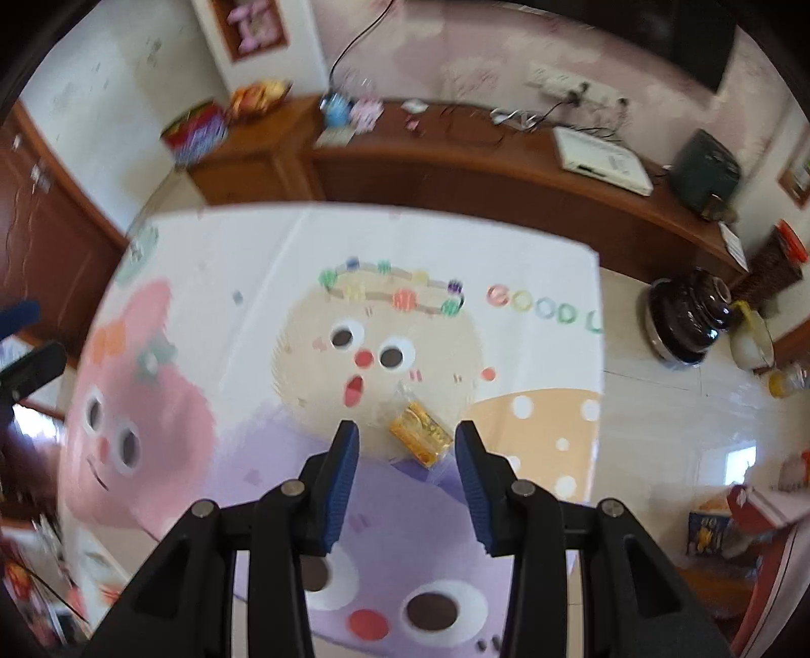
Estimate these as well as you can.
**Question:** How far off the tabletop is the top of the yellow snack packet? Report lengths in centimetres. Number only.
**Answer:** 1.7

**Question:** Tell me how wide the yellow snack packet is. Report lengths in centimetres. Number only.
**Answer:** 2.7

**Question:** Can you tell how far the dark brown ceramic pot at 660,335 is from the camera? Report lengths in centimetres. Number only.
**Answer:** 80.3

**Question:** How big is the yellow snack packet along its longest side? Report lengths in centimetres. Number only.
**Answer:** 4.1

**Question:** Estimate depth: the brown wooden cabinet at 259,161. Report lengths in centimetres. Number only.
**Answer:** 75.3

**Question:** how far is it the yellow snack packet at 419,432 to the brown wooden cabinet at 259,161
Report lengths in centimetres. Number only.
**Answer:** 96.0

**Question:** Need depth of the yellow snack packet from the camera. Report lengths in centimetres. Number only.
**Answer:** 20.3

